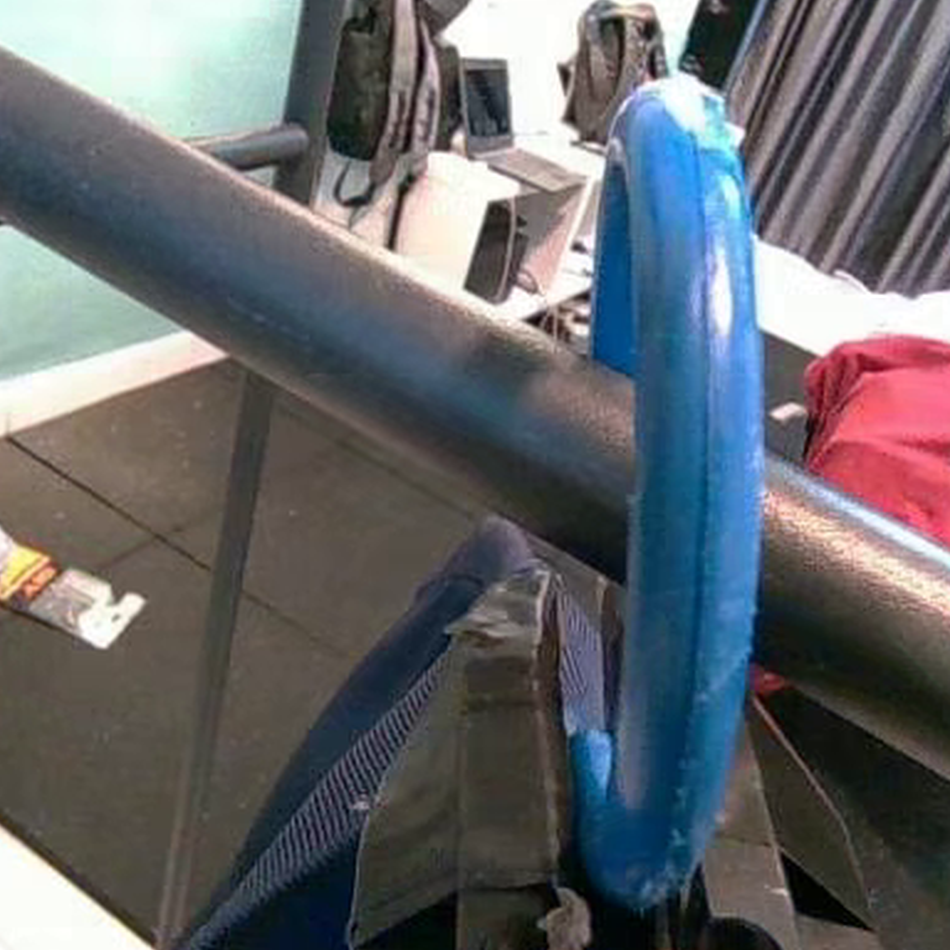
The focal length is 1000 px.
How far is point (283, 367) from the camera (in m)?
0.115
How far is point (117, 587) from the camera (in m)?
1.316
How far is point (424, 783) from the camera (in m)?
0.074
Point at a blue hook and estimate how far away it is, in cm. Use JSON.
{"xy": [674, 268], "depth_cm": 5.9}
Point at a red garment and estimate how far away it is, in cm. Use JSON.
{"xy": [899, 404], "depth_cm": 134.3}
